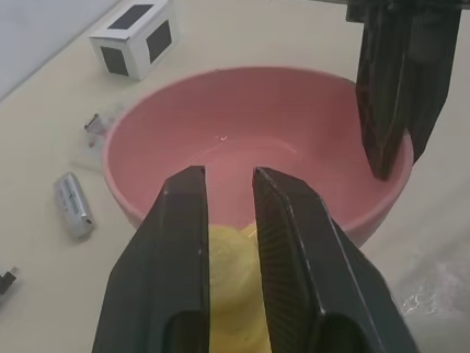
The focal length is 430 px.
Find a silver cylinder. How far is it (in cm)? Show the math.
Position in the image: (75, 204)
Edges: (59, 212), (87, 201)
Size in the image = √((87 − 59)² + (212 − 201)²) = 30 px
Physical size ≈ 2.8 cm
Distance from the camera = focal length × physical size ÷ size in the image = 430 × 2.8 ÷ 30 = 40.1 cm
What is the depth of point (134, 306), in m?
0.06
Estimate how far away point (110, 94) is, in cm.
54.5
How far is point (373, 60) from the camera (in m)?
0.18
